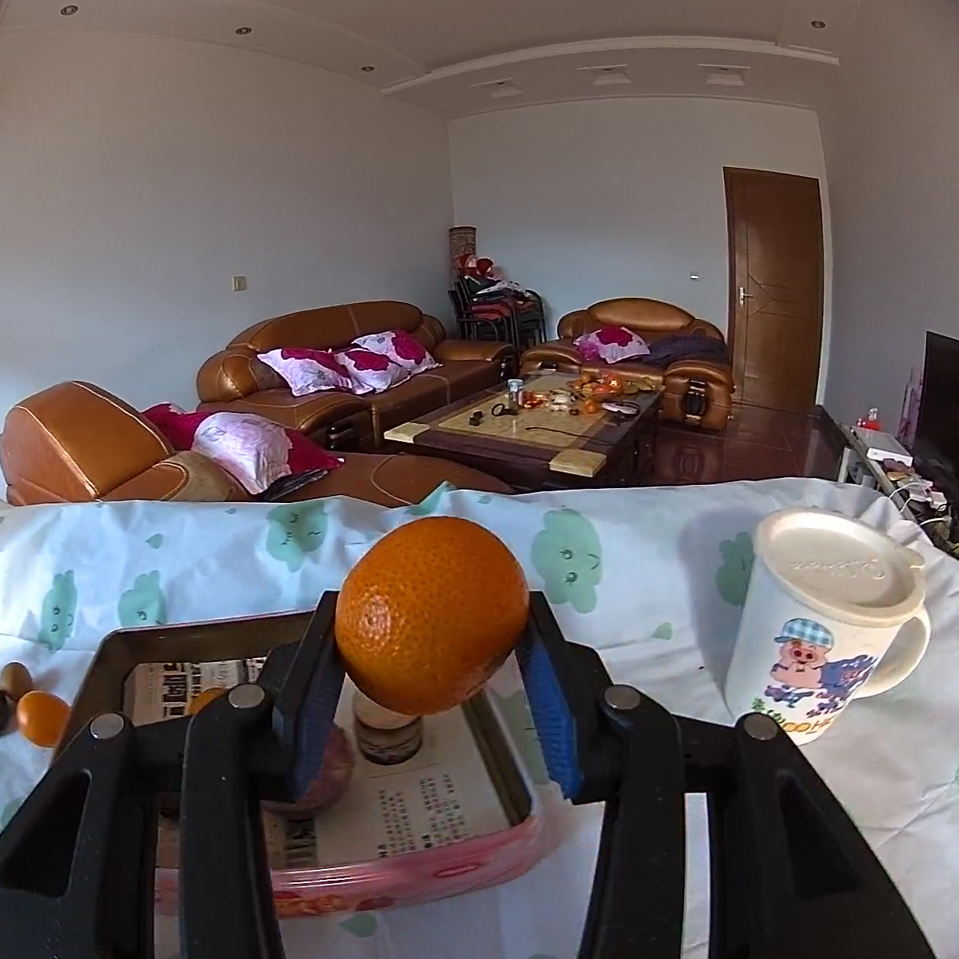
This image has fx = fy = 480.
Prompt: Which statement about distance from the camera is true: the pig-print mug is nearer or the orange at [434, 606] is nearer?
Response: the orange is nearer

Prompt: Rotate the picture 270 degrees clockwise. Does the orange at [434, 606] end up above or below the pig-print mug?
Response: below

Prompt: If I tell you to grab whichever is farther right in the image, which do you take, the pig-print mug or the orange at [434, 606]?
Response: the pig-print mug

Prompt: If the pig-print mug gets picked up only if it is not closer to the camera than the orange at [434, 606], does the pig-print mug get picked up?
Response: yes

